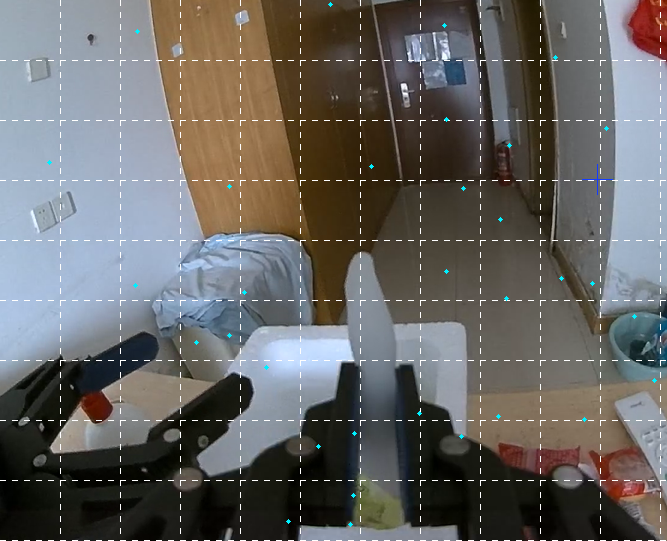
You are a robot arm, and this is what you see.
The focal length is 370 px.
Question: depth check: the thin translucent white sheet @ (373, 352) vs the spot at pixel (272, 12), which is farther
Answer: My answer is the spot at pixel (272, 12).

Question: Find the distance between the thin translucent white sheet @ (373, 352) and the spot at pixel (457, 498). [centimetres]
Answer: Around 6 centimetres, point to point.

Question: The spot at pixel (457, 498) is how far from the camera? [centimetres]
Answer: I'd estimate 6 centimetres.

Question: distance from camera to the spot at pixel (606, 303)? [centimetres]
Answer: Its depth is about 125 centimetres.

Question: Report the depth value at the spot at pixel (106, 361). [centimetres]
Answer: Around 18 centimetres.

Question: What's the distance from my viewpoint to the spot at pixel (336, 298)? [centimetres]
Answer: The depth is 191 centimetres.

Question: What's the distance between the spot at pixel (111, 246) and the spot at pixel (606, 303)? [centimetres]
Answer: I'd say 202 centimetres.

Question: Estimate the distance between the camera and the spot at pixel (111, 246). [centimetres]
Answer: Depth: 127 centimetres.

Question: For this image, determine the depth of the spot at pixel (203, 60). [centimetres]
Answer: Its depth is about 137 centimetres.

